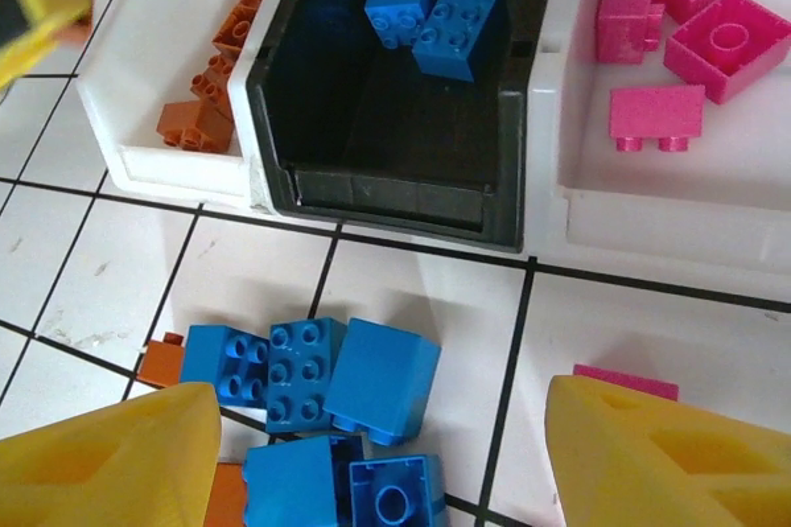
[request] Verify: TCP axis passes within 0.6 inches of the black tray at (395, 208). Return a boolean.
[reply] false
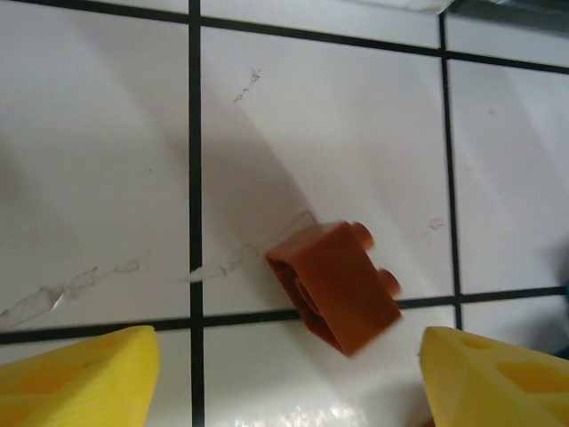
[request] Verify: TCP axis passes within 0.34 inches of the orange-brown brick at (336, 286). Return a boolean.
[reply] false
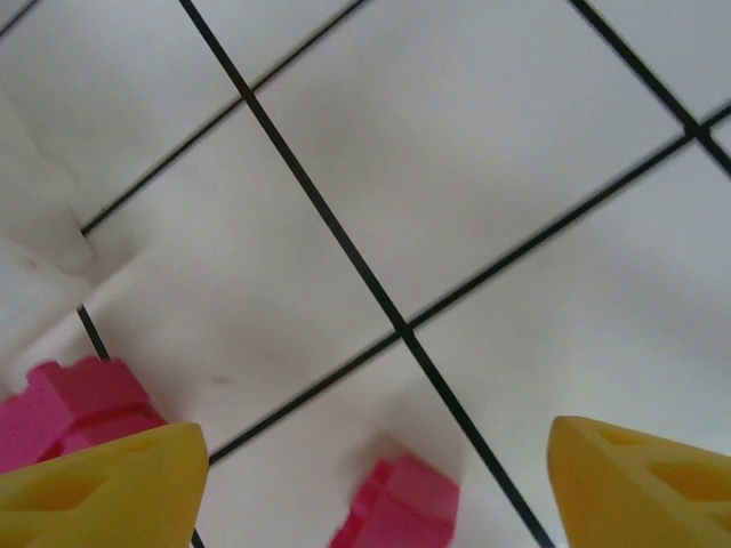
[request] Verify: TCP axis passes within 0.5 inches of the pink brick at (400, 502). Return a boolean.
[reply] false
